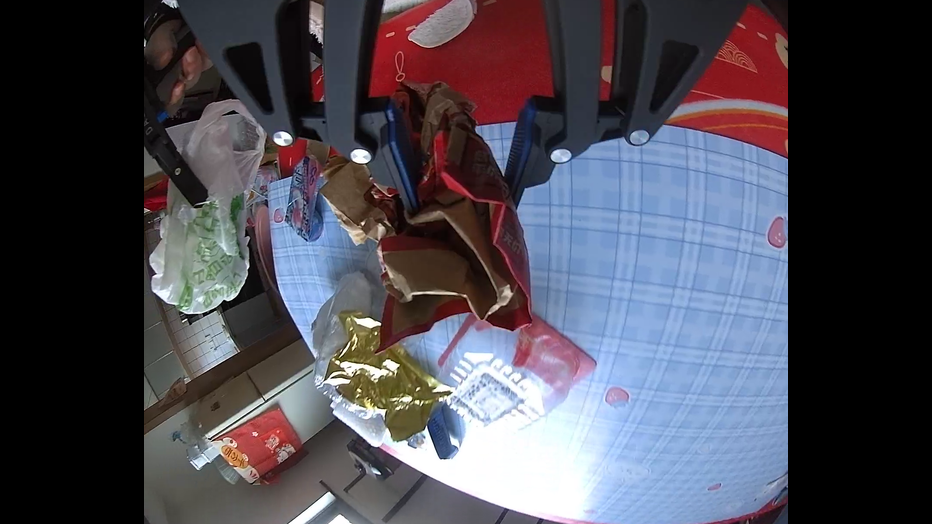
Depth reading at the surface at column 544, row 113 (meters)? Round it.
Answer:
0.06 m
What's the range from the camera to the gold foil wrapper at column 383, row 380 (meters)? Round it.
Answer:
0.26 m
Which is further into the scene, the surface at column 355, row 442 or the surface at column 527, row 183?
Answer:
the surface at column 355, row 442
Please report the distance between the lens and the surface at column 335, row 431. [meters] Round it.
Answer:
1.50 m
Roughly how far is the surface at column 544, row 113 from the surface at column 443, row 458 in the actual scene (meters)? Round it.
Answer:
0.43 m
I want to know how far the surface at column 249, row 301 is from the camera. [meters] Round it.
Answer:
2.48 m
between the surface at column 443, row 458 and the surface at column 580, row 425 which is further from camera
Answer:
the surface at column 443, row 458
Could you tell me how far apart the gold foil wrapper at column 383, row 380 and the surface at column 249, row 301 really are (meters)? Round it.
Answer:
3.41 m
